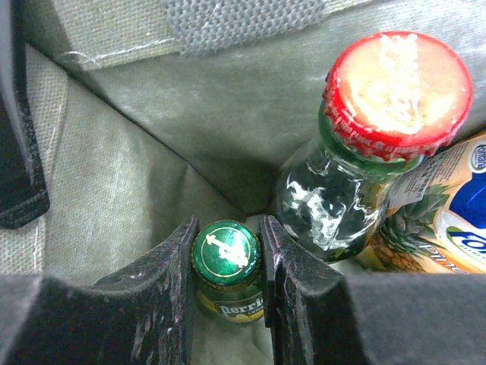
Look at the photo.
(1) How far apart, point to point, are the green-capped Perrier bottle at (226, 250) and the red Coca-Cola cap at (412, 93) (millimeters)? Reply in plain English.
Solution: Straight-line distance, the green-capped Perrier bottle at (226, 250) to the red Coca-Cola cap at (412, 93): 76 mm.
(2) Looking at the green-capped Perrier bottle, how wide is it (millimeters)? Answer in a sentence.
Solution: Side to side, the width of the green-capped Perrier bottle is about 23 mm.
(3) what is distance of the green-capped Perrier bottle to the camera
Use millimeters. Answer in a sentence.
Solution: The camera is separated from the green-capped Perrier bottle by 109 mm.
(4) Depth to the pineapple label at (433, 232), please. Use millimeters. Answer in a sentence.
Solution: Looking through the camera, the pineapple label at (433, 232) is about 155 mm away.
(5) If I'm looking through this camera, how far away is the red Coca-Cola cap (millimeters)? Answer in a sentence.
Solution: The scene depth at the red Coca-Cola cap is 67 mm.
